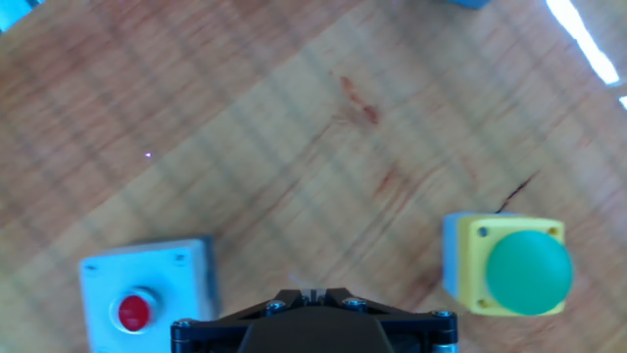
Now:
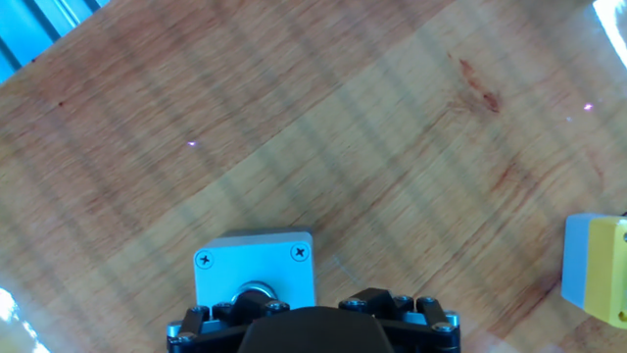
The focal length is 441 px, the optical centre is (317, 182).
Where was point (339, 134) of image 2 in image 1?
[233, 146]
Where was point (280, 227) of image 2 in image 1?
[181, 235]
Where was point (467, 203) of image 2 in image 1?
[354, 206]
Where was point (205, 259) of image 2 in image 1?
[91, 268]
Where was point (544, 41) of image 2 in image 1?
[417, 57]
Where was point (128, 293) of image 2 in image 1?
[38, 302]
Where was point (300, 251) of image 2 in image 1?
[180, 257]
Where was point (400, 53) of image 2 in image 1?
[287, 70]
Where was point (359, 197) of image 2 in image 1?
[254, 204]
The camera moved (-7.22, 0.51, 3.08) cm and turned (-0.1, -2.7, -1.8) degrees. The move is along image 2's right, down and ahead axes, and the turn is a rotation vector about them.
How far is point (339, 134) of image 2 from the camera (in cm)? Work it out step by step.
Match in image 1: (233, 146)
Lens distortion: small
Corrected for the turn = (233, 146) rotated by (0.1, 2.7, 1.8) degrees = (256, 143)
Parallax in x = 256 - 339 = -83 px
Pixels from centre = 256 - 317 = -61 px
Depth = (focal length * move right - pixels from centre * move ahead) / parallax = (441 * (-7.22) - (-61) * 3.08) / (-83) = (-3184.02 - (-187.88)) / (-83) = -2996.14 / (-83) = 36.1 cm
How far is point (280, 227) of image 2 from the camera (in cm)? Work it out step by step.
Match in image 1: (181, 235)
Lens distortion: small
Corrected for the turn = (181, 235) rotated by (0.1, 2.7, 1.8) degrees = (202, 230)
Parallax in x = 202 - 280 = -78 px
Pixels from centre = 202 - 317 = -115 px
Depth = (focal length * move right - pixels from centre * move ahead) / parallax = (441 * (-7.22) - (-115) * 3.08) / (-78) = (-3184.02 - (-354.2)) / (-78) = -2829.82 / (-78) = 36.3 cm
